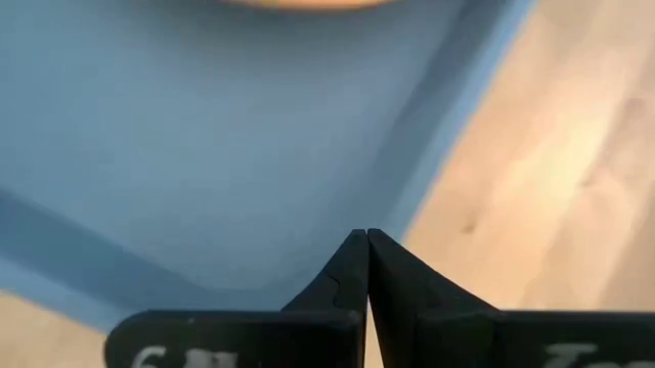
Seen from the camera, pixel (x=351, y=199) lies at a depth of 15 cm.
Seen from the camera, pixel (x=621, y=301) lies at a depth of 19 cm.
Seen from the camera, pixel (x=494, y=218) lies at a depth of 17 cm.
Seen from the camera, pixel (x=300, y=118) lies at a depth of 15 cm.
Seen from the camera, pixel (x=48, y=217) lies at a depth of 13 cm.
